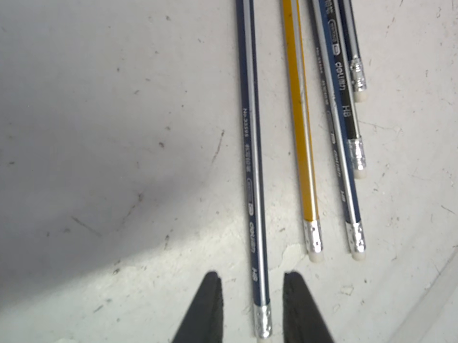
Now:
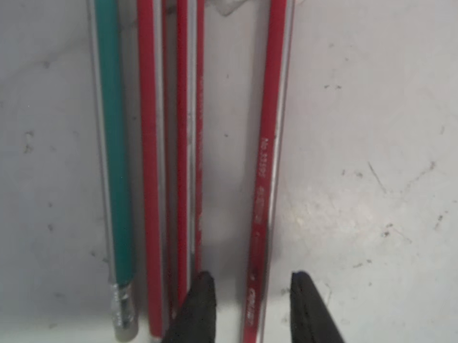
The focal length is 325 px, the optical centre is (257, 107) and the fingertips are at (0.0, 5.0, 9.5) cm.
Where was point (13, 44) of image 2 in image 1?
out of view
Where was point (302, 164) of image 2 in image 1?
out of view
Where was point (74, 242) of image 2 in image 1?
out of view
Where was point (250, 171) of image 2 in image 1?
out of view
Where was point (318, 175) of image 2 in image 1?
[20, 246]
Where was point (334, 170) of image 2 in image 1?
[37, 235]
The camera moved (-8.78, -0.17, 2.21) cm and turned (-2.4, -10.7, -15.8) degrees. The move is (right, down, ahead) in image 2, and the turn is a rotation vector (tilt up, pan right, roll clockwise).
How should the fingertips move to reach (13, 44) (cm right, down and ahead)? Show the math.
Match in image 1: out of view, so can't triangulate
Estimated depth ≈ 8.5 cm
Right of the camera ≈ -6.4 cm
Down from the camera ≈ -1.5 cm
Offset = (right, down, depth) - fingertips = (-6.4, -1.5, 8.5) - (0.0, 5.0, 9.5) = (-6.4, -6.5, -1.0) cm
Between the fingers? no
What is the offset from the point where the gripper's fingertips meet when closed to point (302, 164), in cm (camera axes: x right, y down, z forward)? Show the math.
Match in image 1: out of view, so can't triangulate
Estimated depth ≈ 10.4 cm
Right of the camera = (x - centre x) × depth / focal length = (302 - 257) × 10.4 / 325 = 1.4 cm
Down from the camera = (y - centre y) × depth / focal length = (164 - 107) × 10.4 / 325 = 1.8 cm
Offset = (right, down, depth) - fingertips = (1.4, 1.8, 10.4) - (0.0, 5.0, 9.5) = (1.4, -3.2, 0.9) cm
Between the fingers? no
